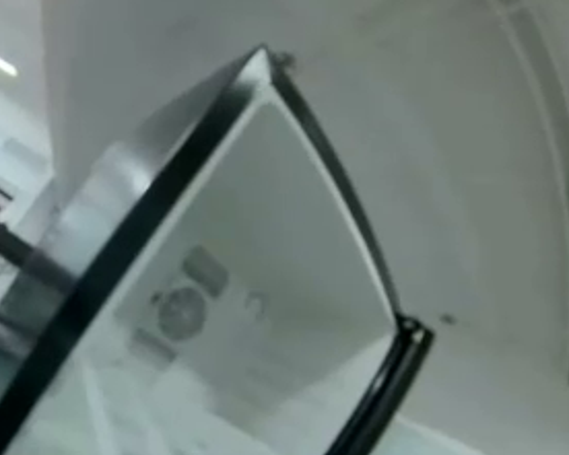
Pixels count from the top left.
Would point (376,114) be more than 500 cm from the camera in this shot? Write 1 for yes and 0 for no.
0

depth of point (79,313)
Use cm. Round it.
Close to 14 cm.

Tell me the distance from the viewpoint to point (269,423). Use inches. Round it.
Looks like 17 in.

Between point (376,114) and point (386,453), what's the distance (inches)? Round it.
It comes to 162 in.

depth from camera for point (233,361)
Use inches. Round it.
Its depth is about 20 in.

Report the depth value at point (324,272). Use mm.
It's 421 mm away.

